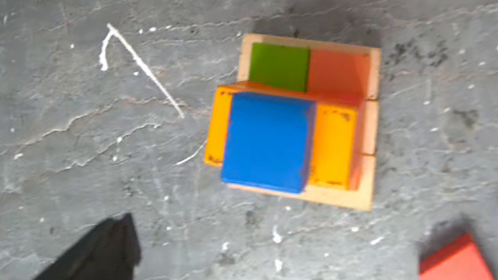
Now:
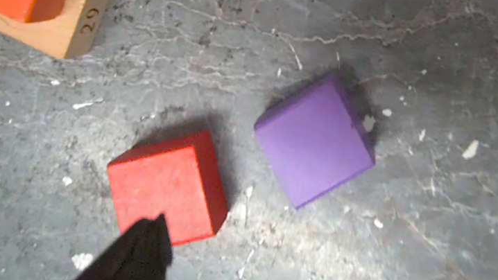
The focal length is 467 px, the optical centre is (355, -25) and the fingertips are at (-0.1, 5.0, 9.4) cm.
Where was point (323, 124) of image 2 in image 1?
out of view
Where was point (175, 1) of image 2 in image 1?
[420, 148]
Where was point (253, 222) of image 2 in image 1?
out of view
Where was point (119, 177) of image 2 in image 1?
out of view
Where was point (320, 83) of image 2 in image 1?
out of view
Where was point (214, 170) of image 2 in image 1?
[484, 259]
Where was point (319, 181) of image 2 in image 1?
out of view
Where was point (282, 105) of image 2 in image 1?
out of view
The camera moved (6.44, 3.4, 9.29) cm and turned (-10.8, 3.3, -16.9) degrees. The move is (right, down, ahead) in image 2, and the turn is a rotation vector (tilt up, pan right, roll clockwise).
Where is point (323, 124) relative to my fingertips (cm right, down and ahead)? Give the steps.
Same point in image 1: out of view, so can't triangulate
Depth ≈ 14.9 cm
Right of the camera ≈ -1.0 cm
Down from the camera ≈ 4.5 cm
From the fingertips = (right, down, depth) − fingertips = (-1.0, 4.5, 14.9) − (-0.1, 5.0, 9.4) = (-0.9, -0.5, 5.5) cm
If I closed now, would that point be between the fingertips? no
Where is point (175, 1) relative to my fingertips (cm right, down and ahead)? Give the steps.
Same point in image 1: (420, 148)
Lens distortion: small
With the camera's turn undone = (420, 148) rotated by (10.8, -3.3, 16.9) degrees = (353, 61)
Parallax in x = 353 − 175 = 178 px
Pixels from centre = 353 − 355 = -2 px
Depth = (focal length × move right − pixels from centre × move ahead) ÷ parallax = (467 × 6.44 − (-2) × 9.29) ÷ 178 = (3007.48 − (-18.58)) ÷ 178 = 3026.06 ÷ 178 = 17.0 cm
Right of the camera = (x − centre x) × depth ÷ focal length = (175 − 355) × 17.0 ÷ 467 = -6.6 cm
Down from the camera = (y − centre y) × depth ÷ focal length = (1 − (-25)) × 17.0 ÷ 467 = 0.9 cm
From the fingertips = (right, down, depth) − fingertips = (-6.6, 0.9, 17.0) − (-0.1, 5.0, 9.4) = (-6.5, -4.1, 7.6) cm
If I closed now, would that point be between the fingertips? no
